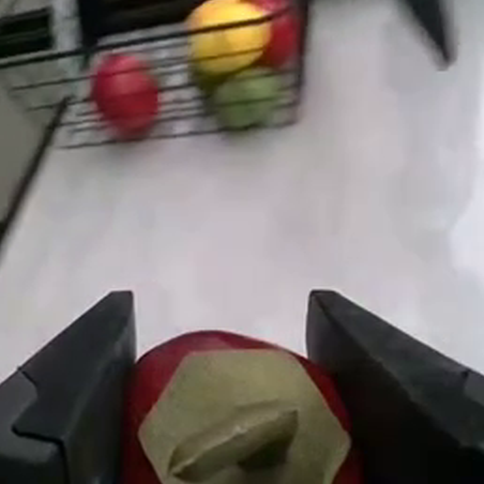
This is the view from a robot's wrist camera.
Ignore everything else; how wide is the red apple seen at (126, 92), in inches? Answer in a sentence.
The real width of the red apple seen at (126, 92) is roughly 2.3 inches.
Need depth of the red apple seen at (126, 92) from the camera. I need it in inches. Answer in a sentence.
From where the picture was taken, the red apple seen at (126, 92) is about 20.9 inches away.
